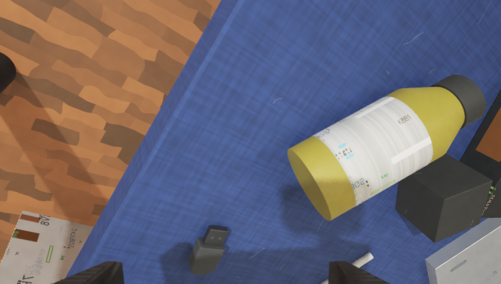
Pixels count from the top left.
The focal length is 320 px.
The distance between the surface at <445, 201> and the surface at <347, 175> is 89 mm.
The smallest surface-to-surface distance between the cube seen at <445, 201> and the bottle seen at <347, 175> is 30 mm.
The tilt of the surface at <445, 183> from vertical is 0°.
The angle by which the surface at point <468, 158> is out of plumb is 0°.
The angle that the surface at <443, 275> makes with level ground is 0°.
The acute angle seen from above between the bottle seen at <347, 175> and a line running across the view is 22°.
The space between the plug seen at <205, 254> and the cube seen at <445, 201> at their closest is 132 mm.
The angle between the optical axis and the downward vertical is 34°.
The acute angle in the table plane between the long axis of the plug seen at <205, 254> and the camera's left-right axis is 64°.
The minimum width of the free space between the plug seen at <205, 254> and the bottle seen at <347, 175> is 53 mm.
